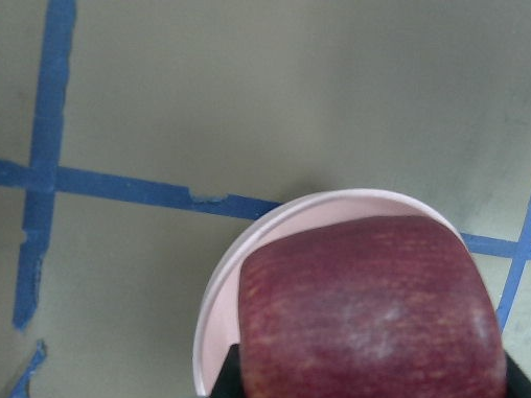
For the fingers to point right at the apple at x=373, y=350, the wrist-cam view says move up.
